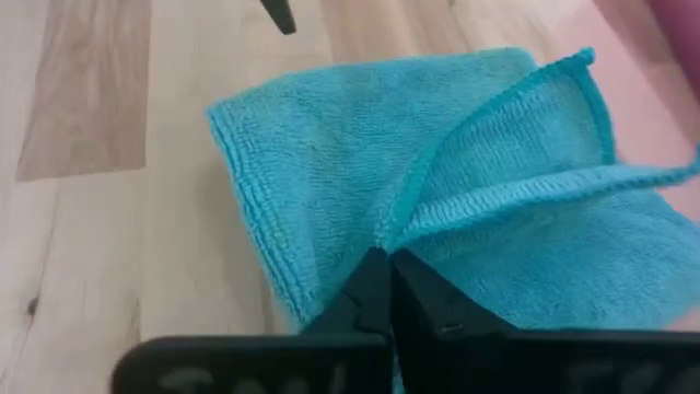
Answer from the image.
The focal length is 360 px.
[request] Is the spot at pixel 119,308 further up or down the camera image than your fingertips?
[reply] Down
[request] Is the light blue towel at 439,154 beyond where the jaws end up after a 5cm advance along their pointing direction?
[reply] Nope
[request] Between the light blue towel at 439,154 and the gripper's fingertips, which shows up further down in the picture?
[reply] The gripper's fingertips
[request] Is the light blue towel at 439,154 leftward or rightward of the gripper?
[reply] right
